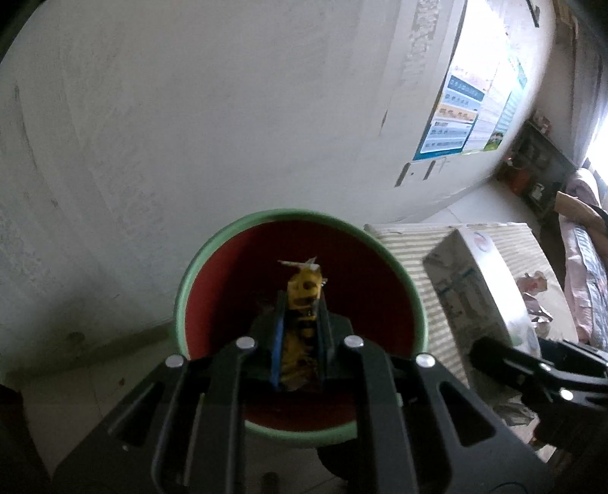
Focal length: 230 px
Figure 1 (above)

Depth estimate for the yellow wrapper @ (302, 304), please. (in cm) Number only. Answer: 10.3
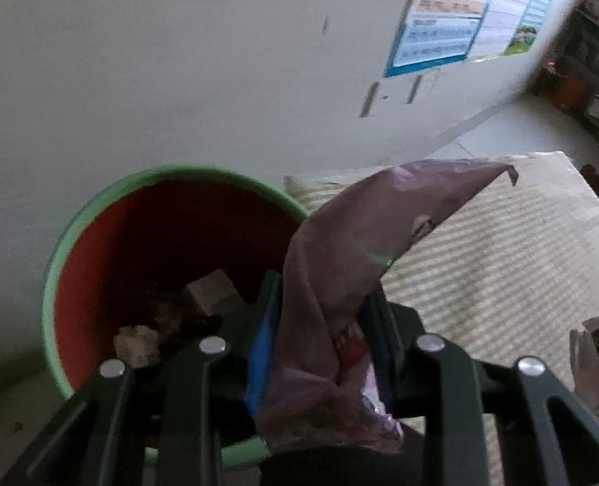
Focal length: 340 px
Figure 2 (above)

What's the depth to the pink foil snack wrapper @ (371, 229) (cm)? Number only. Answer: 11.0
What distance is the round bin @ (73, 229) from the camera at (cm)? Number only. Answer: 24.4
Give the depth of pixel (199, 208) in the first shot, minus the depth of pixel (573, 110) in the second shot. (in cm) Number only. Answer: -134.5
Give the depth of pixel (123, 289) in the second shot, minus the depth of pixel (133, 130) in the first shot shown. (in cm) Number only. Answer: 11.7
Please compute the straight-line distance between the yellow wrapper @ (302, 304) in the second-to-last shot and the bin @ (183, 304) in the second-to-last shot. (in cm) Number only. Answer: 15.5
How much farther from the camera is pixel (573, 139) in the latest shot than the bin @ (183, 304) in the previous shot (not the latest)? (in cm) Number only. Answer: 133.5
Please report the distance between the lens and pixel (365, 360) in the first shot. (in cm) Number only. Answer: 6.7
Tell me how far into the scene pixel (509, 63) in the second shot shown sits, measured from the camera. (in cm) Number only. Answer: 108.1
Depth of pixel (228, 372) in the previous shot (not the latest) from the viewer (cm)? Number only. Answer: 6.4
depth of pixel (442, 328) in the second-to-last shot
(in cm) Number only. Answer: 23.0
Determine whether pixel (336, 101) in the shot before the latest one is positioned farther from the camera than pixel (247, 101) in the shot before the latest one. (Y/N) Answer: Y.
